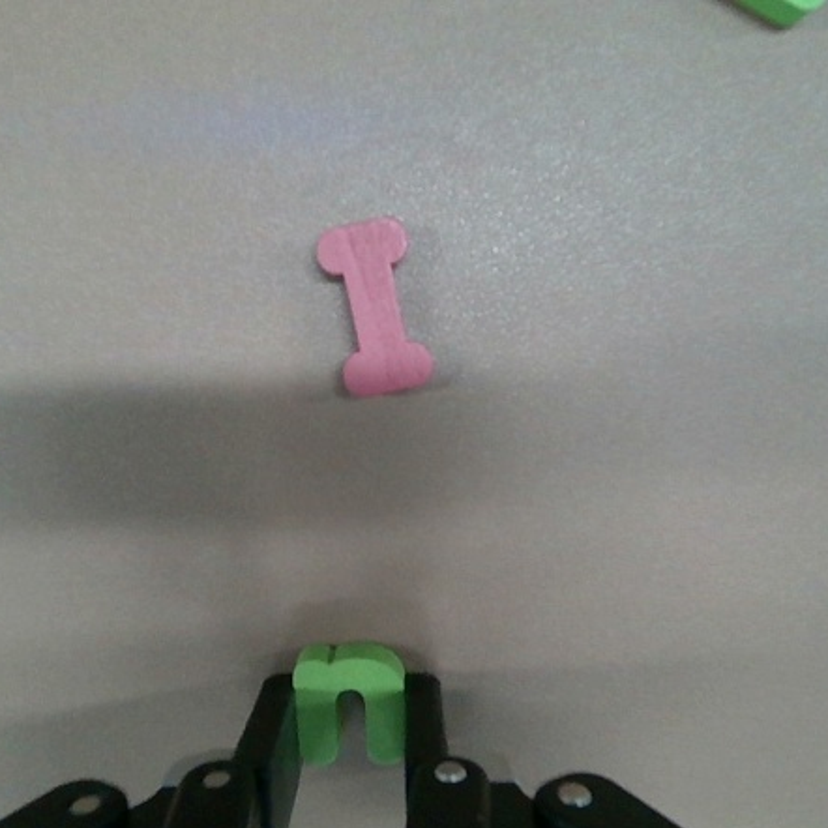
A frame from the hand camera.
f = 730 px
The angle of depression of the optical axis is 83°.
